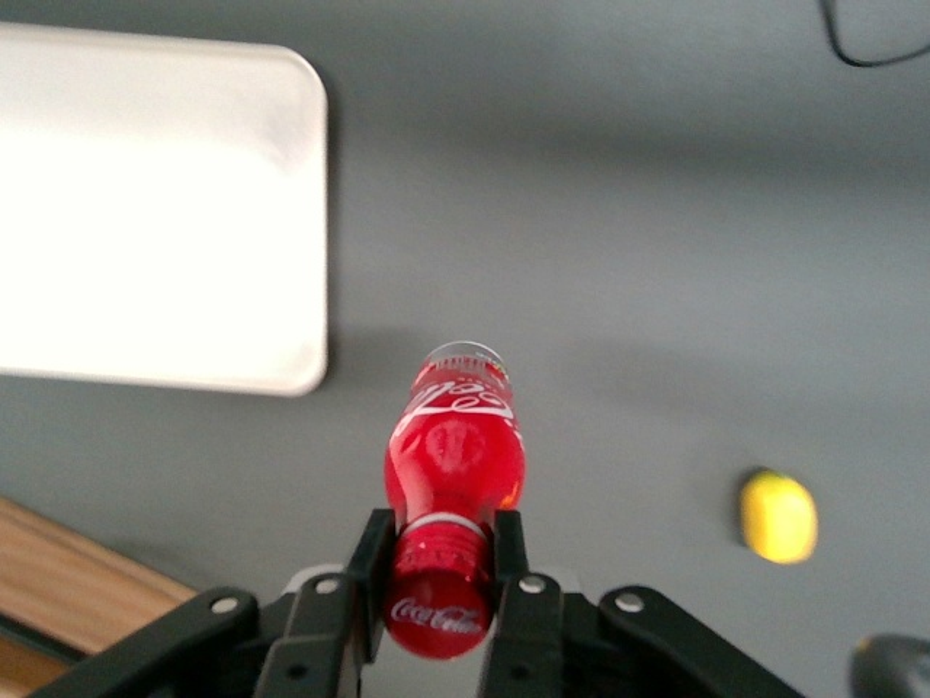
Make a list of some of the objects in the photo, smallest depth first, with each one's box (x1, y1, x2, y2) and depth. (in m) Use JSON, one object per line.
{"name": "white tray", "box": [0, 23, 327, 394], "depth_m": 0.436}
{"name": "yellow lemon", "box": [740, 470, 818, 564], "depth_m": 0.464}

